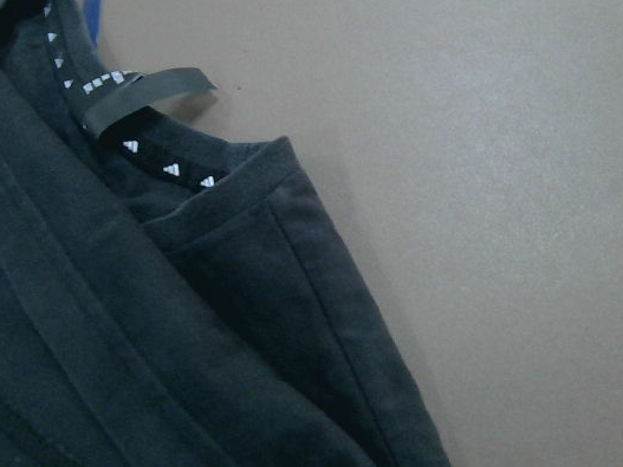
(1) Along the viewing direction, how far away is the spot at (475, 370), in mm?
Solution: 168 mm
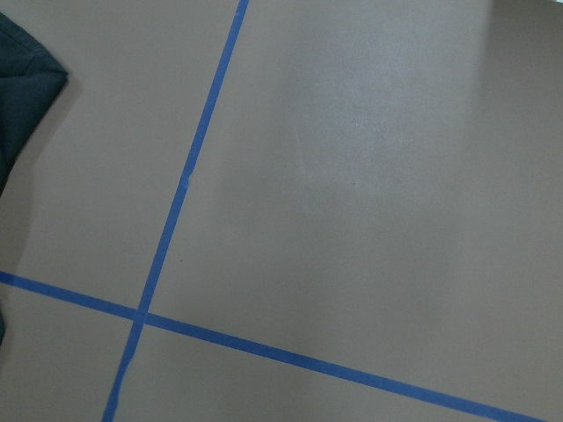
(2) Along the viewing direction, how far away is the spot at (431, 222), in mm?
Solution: 370 mm
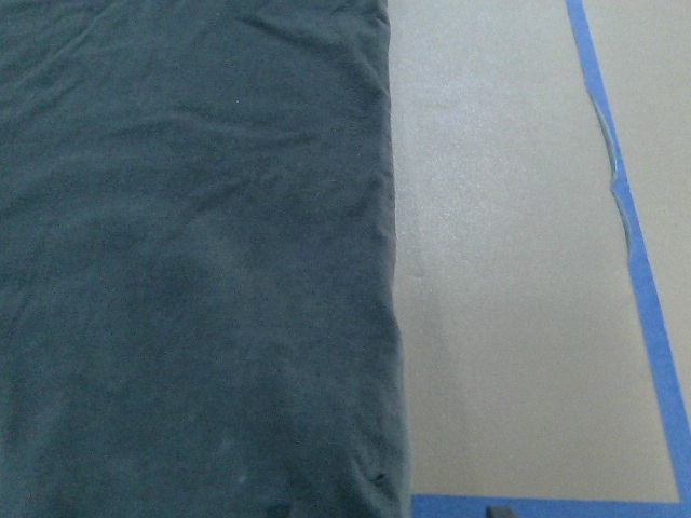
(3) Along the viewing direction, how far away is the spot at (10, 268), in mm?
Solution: 225 mm
